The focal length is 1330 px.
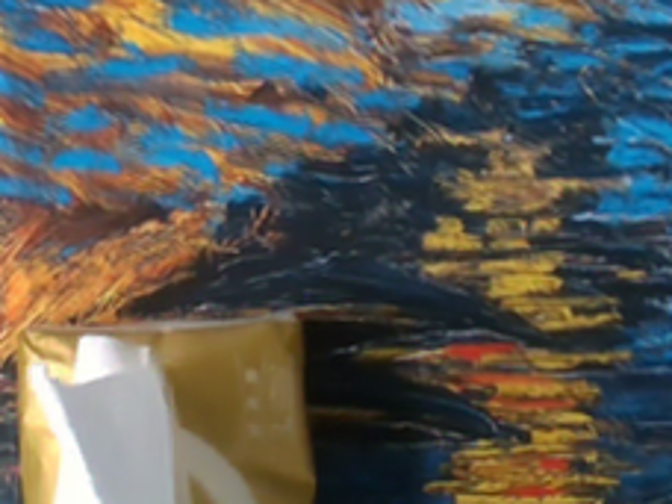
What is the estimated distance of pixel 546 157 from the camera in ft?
1.536

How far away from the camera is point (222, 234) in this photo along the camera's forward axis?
0.459 meters

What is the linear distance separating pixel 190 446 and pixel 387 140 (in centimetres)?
13.7

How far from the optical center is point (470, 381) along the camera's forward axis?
1.514 ft

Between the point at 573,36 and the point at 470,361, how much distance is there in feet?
0.383

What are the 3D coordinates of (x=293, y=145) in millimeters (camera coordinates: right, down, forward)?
(-15, -37, 462)

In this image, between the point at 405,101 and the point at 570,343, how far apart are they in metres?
0.100

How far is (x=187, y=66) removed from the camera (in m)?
0.461

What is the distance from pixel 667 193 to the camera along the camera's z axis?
0.470 m

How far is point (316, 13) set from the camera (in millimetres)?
466

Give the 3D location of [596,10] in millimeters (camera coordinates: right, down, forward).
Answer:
(88, -82, 473)

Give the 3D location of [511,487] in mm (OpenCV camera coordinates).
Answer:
(59, 80, 460)

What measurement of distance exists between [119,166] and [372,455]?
132 mm

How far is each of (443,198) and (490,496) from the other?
10.3 cm

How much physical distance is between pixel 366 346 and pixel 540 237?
7.0 cm

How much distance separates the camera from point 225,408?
0.398m

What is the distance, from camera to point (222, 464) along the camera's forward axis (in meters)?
0.393

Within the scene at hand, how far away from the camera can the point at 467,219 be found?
465 mm
